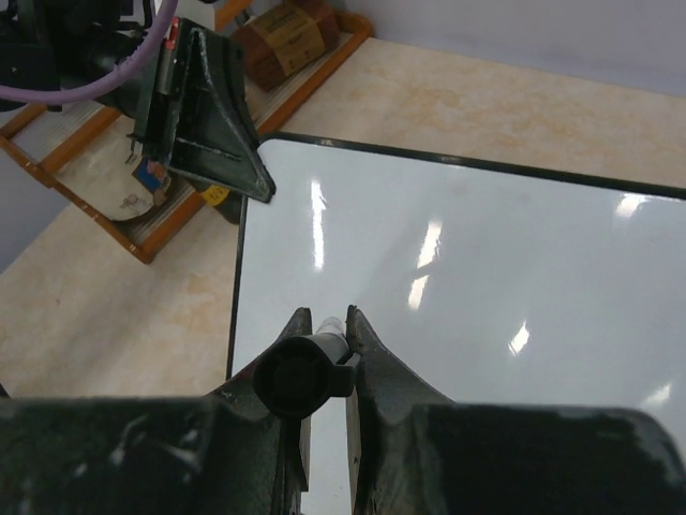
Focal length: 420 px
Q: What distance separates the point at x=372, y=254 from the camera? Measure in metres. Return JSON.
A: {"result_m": 0.253}
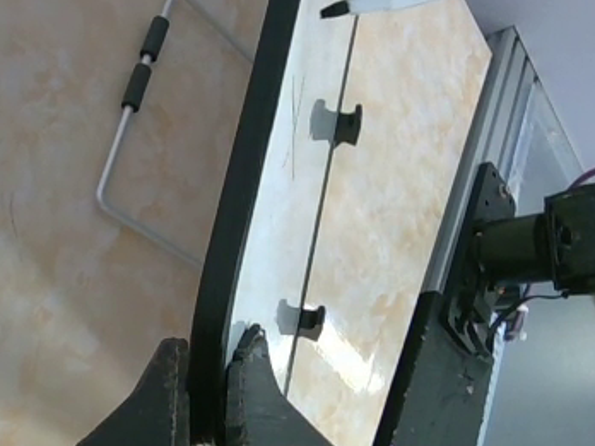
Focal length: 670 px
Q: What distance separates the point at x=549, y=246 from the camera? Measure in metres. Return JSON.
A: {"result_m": 0.597}
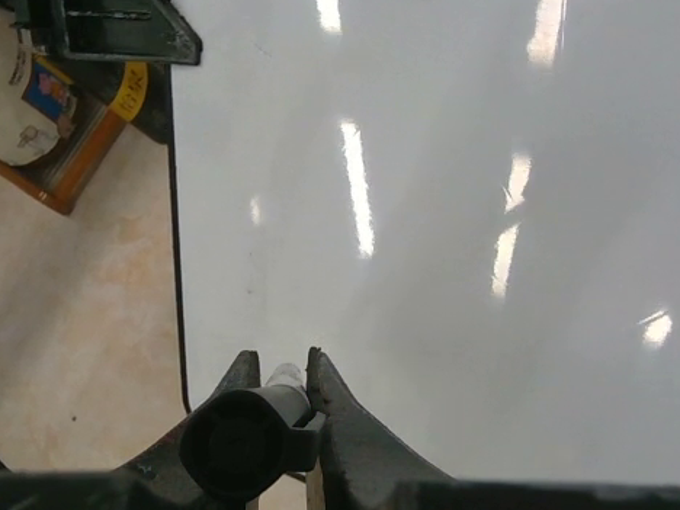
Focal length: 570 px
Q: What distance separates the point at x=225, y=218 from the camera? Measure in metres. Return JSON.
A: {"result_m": 0.335}
